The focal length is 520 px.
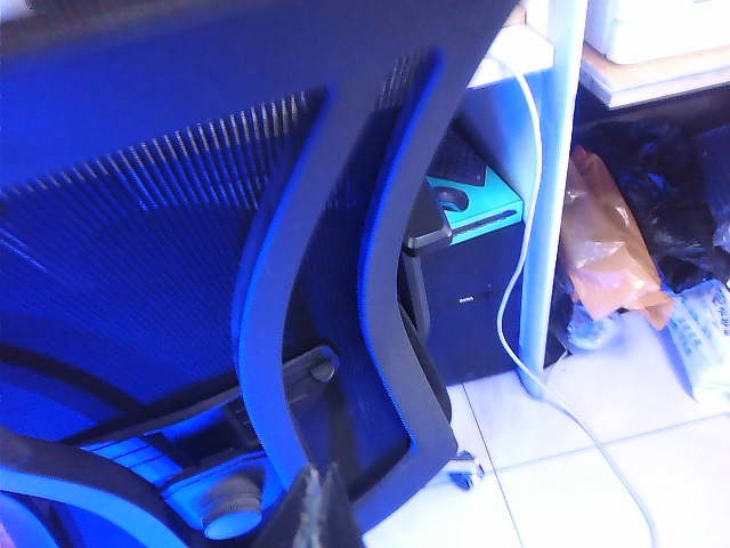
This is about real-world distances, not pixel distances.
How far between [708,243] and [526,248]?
453mm

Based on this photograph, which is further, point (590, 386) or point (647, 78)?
point (590, 386)

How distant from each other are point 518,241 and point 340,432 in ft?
1.511

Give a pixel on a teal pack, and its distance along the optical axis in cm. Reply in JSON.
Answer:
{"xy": [472, 206], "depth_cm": 82.3}

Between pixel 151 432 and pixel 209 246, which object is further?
pixel 151 432

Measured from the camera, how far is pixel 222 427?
17.68 inches

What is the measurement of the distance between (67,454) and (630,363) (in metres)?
1.060

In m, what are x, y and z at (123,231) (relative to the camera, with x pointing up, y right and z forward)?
(0.024, -0.142, 0.299)

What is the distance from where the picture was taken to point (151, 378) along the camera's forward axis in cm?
40.0

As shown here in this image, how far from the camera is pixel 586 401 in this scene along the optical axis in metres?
1.059

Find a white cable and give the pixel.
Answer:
(503, 311)

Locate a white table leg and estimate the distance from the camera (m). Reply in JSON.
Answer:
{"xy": [553, 171], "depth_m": 0.698}

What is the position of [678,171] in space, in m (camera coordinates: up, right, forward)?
(0.199, 0.608, 1.033)

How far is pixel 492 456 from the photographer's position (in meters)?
1.014

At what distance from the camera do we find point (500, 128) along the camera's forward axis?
0.798 m

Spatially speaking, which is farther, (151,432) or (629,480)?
(629,480)

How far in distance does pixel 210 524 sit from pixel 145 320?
0.191 m

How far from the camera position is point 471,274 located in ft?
2.930

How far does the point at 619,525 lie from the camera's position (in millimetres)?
897

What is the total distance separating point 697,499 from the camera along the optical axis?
2.970ft
